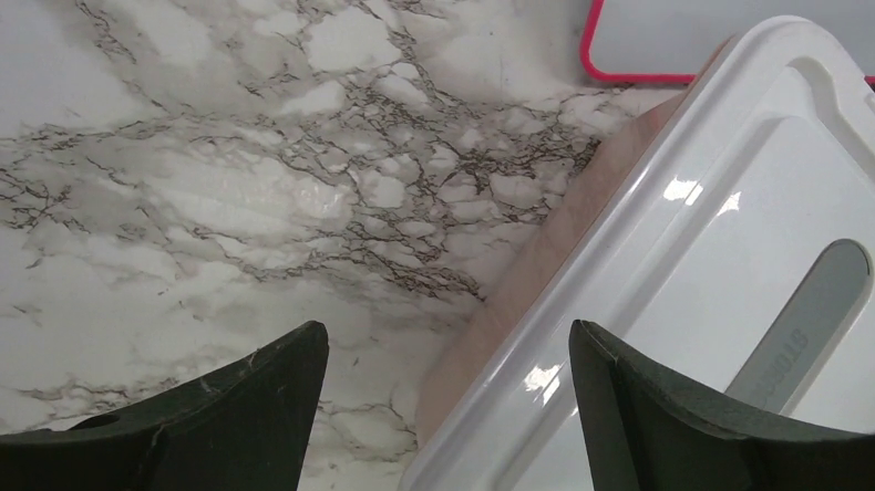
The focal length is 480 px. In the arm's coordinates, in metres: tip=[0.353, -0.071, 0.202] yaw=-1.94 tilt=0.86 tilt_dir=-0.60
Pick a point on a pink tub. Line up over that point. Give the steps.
Pink tub: at (521, 278)
Spot straight below the gripper: (392, 286)
Gap right in the picture ≈ 0.089 m
Gap up in the picture ≈ 0.005 m
Picture right, in the arm's axes = (cos(yaw), sin(yaw)) = (cos(-1.94), sin(-1.94)) = (-0.361, -0.933)
Picture up, in the arm's axes = (-sin(yaw), cos(yaw)) = (0.933, -0.361)
Move = gap right × picture right + gap up × picture up = 0.089 × (-0.361, -0.933) + 0.005 × (0.933, -0.361) = (-0.027, -0.085) m
Target = tip + move = (0.353, -0.071) + (-0.027, -0.085) = (0.326, -0.156) m
Distance to move = √((-0.027)² + (-0.085)²) = 0.089 m
Lined up before the move (within 0.02 m)? 0.089 ≥ 0.02, so no
